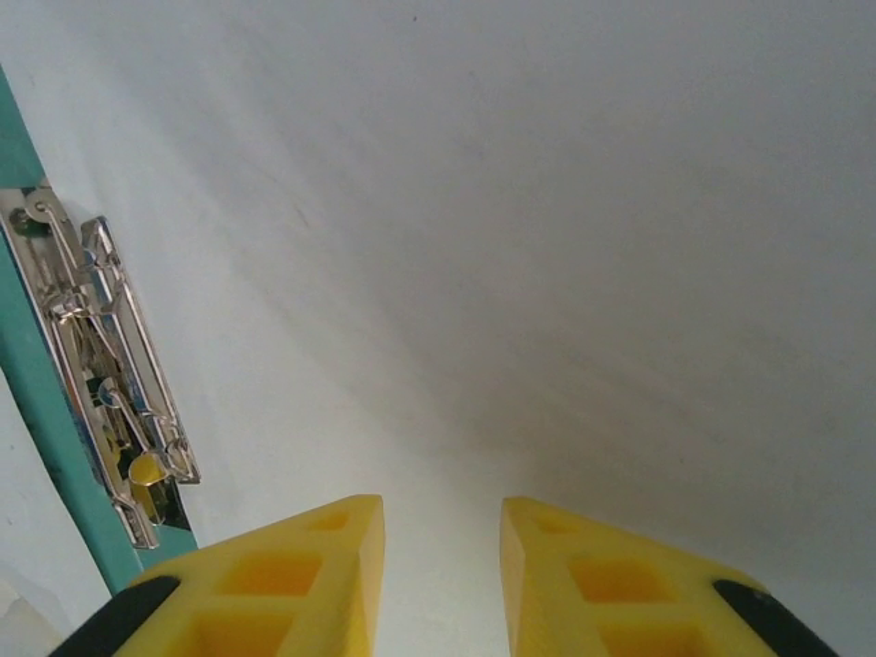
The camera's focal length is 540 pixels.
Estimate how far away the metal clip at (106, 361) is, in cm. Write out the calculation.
Physical size ≈ 9.6 cm
Edge pixels: (38, 186), (170, 525)
Size in pixels = sqrt((170 - 38)^2 + (525 - 186)^2) = 364 px
Depth = focal length * physical size / size in pixels = 540 * 9.6 / 364 = 14.2 cm
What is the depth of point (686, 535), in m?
0.092
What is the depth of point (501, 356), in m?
0.097
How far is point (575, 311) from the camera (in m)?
0.090
